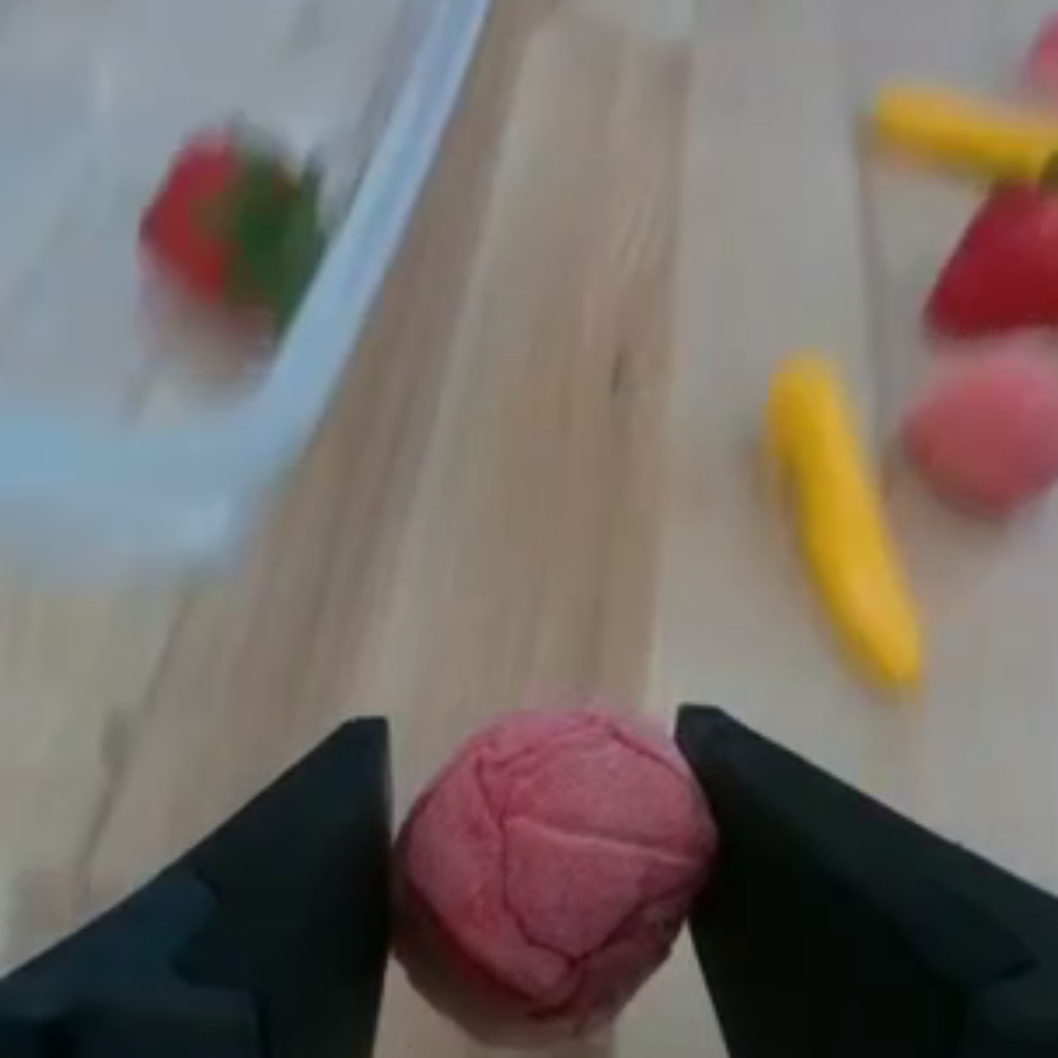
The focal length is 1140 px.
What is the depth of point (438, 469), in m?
0.209
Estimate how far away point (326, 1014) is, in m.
0.074
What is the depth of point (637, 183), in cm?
26.9
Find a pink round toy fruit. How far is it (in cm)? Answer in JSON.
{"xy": [553, 867], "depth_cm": 8.4}
